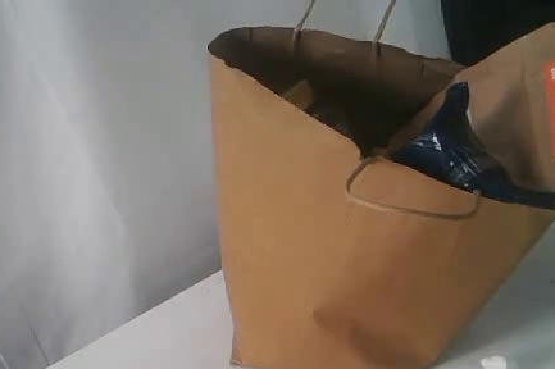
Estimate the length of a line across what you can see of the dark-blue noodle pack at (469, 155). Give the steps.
Physical size ≈ 7.6 cm
Edge pixels: (429, 121), (525, 204)
Size in the image = √((525 − 429)² + (204 − 121)²) = 127 px
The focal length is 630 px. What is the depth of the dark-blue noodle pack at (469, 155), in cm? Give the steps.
Distance = focal length × physical size / size in the image = 630 × 7.6 / 127 = 37.7 cm
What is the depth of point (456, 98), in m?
0.402
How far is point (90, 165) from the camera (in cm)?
79.3
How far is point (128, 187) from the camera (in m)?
0.821
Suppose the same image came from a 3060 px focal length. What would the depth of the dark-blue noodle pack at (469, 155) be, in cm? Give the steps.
Distance = focal length × physical size / size in the image = 3060 × 7.6 / 127 = 183.1 cm
